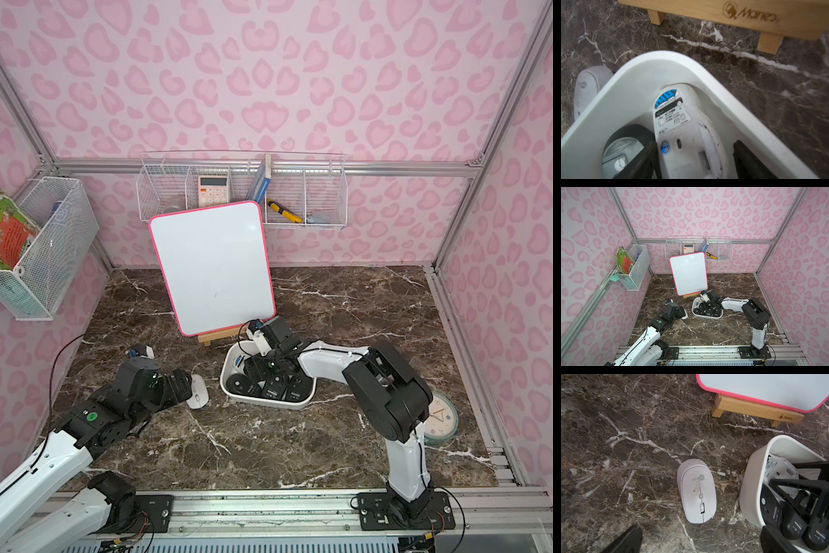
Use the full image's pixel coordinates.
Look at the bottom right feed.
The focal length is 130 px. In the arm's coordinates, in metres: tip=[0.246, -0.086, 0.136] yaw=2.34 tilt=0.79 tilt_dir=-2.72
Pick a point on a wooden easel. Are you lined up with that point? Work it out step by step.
Wooden easel: pixel (755, 409)
Going straight down, the gripper lands at: (676, 512)
Gap right in the picture ≈ 0.123 m
Gap up in the picture ≈ 0.163 m
Picture right, in the arm's axes = (cos(yaw), sin(yaw)) = (cos(2.34), sin(2.34)) = (-0.696, 0.718)
Picture up, in the arm's axes = (-sin(yaw), cos(yaw)) = (-0.718, -0.696)
Move = gap right × picture right + gap up × picture up = 0.123 × (-0.696, 0.718) + 0.163 × (-0.718, -0.696) = (-0.203, -0.025) m
Target = tip + move = (0.246, -0.086) + (-0.203, -0.025) = (0.043, -0.111) m
Distance to move = √((-0.203)² + (-0.025)²) = 0.205 m
Lined up (within 0.02 m)? 0.205 ≥ 0.02, so no
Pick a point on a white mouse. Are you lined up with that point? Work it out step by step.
White mouse: pixel (781, 472)
Going straight down, the gripper lands at: (676, 512)
Gap right in the picture ≈ 0.194 m
Gap up in the picture ≈ 0.065 m
Picture right, in the arm's axes = (cos(yaw), sin(yaw)) = (cos(2.34), sin(2.34)) = (-0.696, 0.718)
Picture up, in the arm's axes = (-sin(yaw), cos(yaw)) = (-0.718, -0.696)
Move = gap right × picture right + gap up × picture up = 0.194 × (-0.696, 0.718) + 0.065 × (-0.718, -0.696) = (-0.182, 0.094) m
Target = tip + move = (0.246, -0.086) + (-0.182, 0.094) = (0.064, 0.008) m
Distance to move = √((-0.182)² + 0.094²) = 0.205 m
Lined up (within 0.02 m)? 0.205 ≥ 0.02, so no
